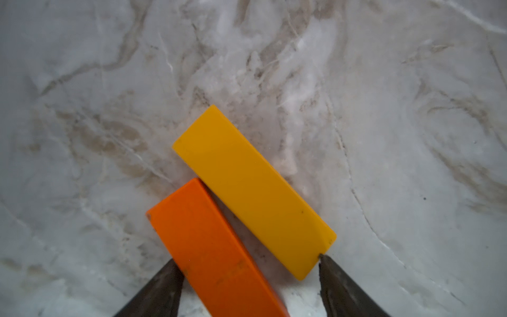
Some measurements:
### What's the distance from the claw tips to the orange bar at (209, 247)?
2.8 cm

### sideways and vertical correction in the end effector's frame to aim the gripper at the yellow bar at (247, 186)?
0.2 cm to the left, 4.1 cm up

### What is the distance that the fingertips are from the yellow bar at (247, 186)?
4.2 cm

